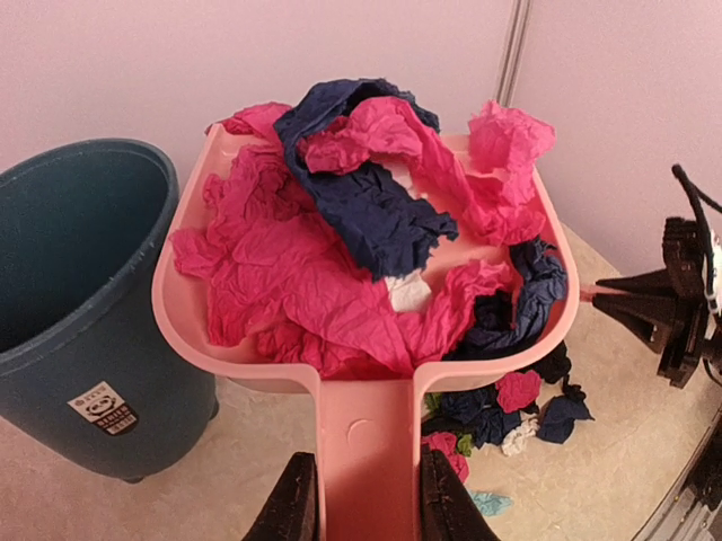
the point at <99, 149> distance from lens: 0.294 m
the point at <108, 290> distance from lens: 0.176 m
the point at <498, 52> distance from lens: 0.725 m
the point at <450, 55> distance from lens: 0.676 m
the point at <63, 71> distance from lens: 0.368 m
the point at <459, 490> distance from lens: 0.069 m
